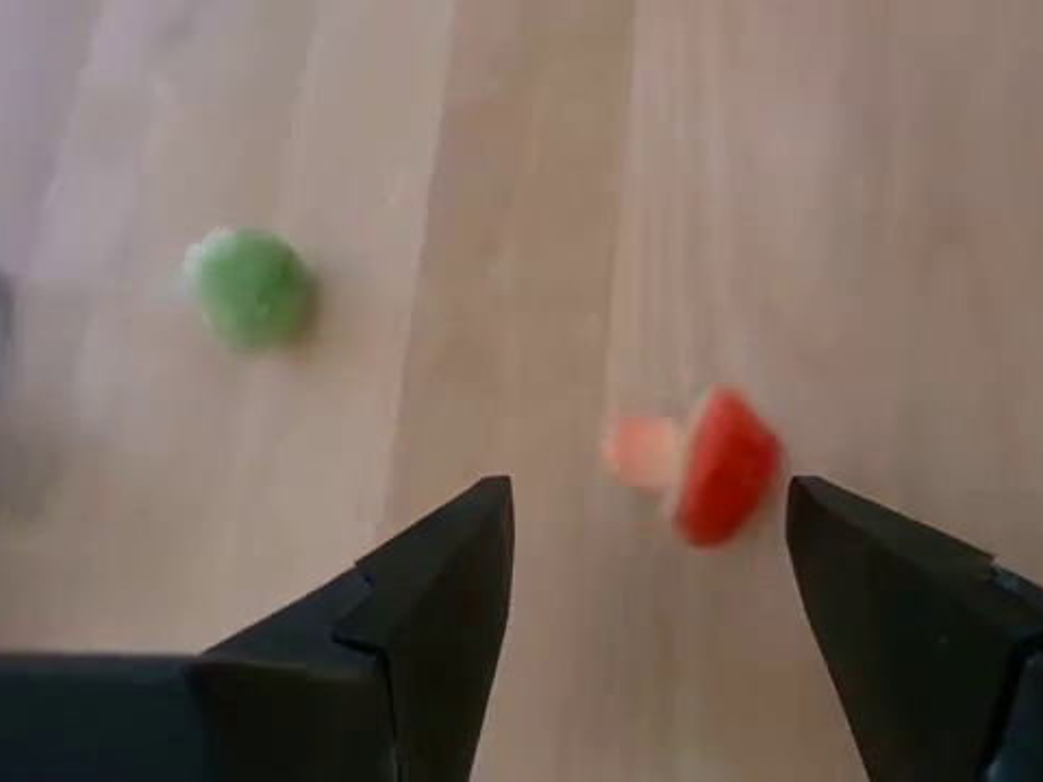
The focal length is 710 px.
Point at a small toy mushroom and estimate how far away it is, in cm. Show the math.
Location: (707, 459)
Edge pixels: (657, 417), (757, 505)
Size in pixels = sqrt((757 - 657)^2 + (505 - 417)^2) = 133 px
Real size: about 2.5 cm
Distance from the camera = focal length * real size / size in pixels = 710 * 2.5 / 133 = 13.3 cm
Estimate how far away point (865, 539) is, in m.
0.08
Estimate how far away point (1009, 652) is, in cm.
5.9
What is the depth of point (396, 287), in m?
0.17
